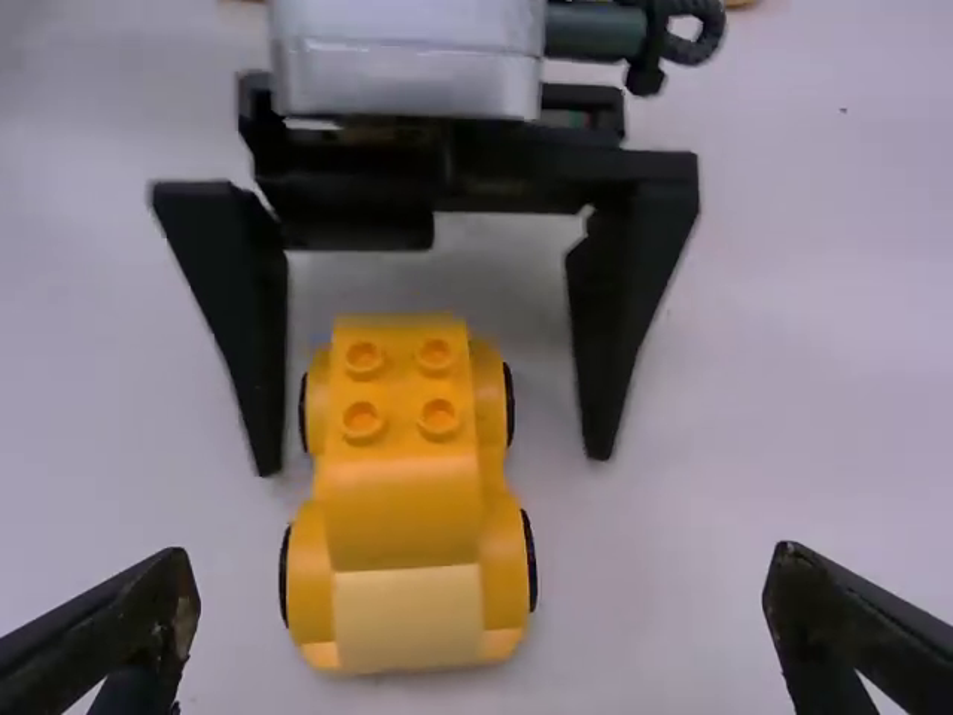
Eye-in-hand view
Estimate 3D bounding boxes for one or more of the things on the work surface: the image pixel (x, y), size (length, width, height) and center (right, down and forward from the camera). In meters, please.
- yellow toy car: [411, 547], [0.072, 0.054, 0.061], [-0.016, 0.035, 0.142] m

